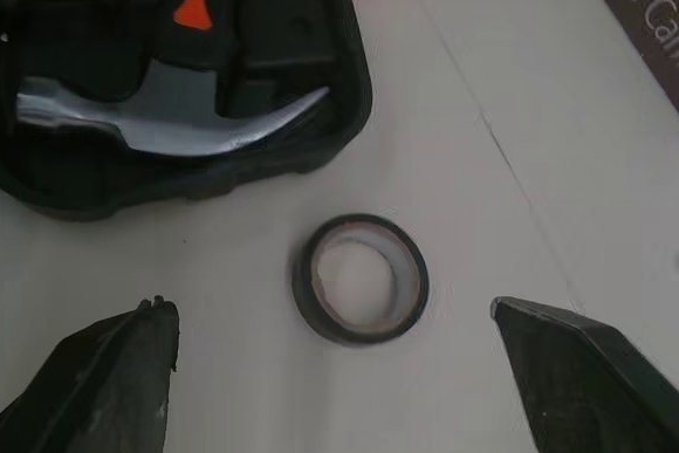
[request] The black tape roll is how far from the camera?
A. 0.332 m
B. 0.123 m
C. 0.202 m
D. 0.546 m
[reply] C.
[request] How wide is the black tape roll, for grasping purposes?
A. 0.059 m
B. 0.036 m
C. 0.022 m
[reply] A.
[request] Please report the distance between the lens and the hammer.
A. 0.171 m
B. 0.104 m
C. 0.064 m
[reply] A.
